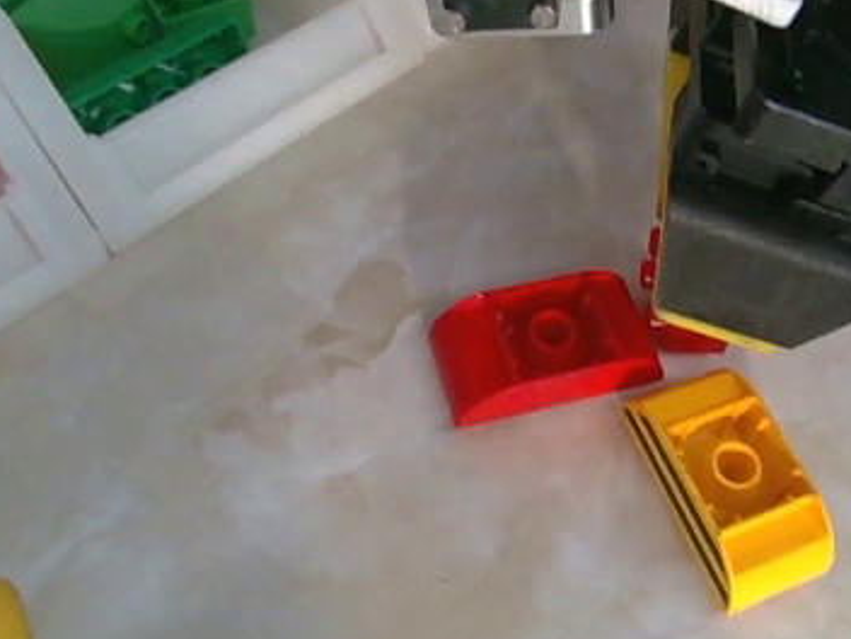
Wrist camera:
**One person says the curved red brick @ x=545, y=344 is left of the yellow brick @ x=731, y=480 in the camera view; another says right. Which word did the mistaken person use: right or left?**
right

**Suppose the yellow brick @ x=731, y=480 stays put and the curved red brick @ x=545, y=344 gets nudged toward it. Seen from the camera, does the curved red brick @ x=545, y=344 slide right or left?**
right

